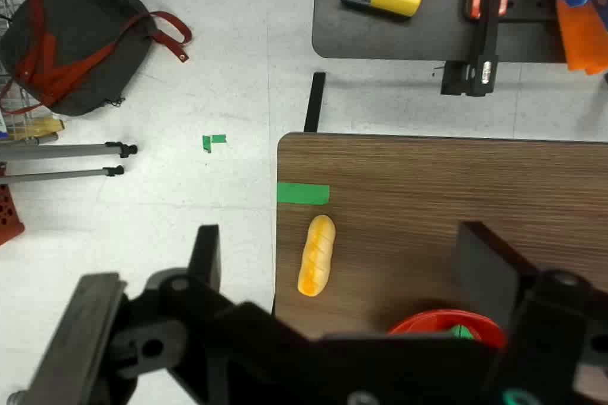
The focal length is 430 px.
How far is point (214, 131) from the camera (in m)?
1.259
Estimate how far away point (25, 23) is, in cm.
115.4
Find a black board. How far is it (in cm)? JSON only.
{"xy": [386, 38], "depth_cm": 44.5}
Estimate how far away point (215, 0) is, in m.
1.152
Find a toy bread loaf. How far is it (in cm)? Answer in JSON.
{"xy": [317, 255], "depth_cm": 48.7}
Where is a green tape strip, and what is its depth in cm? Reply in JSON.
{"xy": [303, 194], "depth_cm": 50.8}
